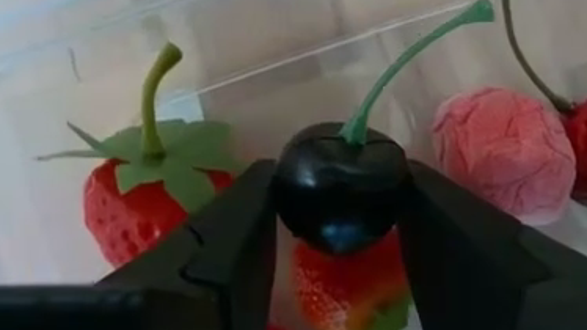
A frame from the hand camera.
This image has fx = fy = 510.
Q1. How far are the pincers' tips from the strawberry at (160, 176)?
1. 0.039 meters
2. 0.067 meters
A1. 1.

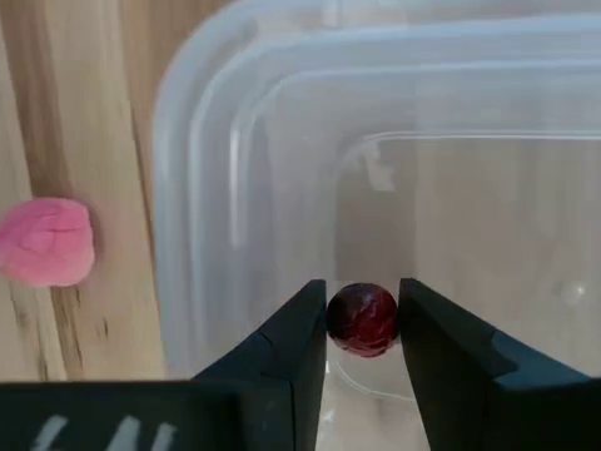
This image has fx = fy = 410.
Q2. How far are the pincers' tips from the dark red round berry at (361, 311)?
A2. 0.012 meters

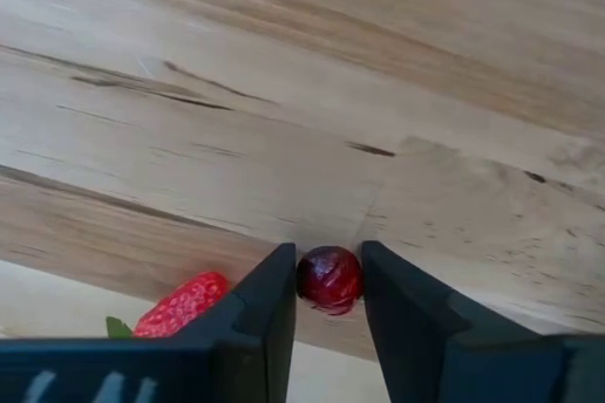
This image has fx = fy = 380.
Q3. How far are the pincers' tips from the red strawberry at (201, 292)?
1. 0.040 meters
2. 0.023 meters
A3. 1.

